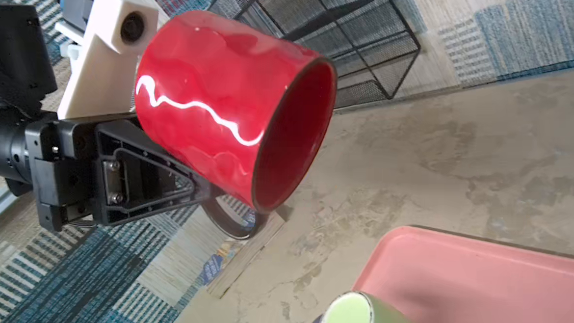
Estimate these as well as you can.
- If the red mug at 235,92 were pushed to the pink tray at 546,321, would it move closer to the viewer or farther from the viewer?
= farther
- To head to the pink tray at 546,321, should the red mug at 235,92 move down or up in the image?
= down
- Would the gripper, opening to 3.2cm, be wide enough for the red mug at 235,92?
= no
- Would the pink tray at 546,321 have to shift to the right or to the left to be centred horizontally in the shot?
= left
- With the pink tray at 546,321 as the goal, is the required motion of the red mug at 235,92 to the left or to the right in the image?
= right
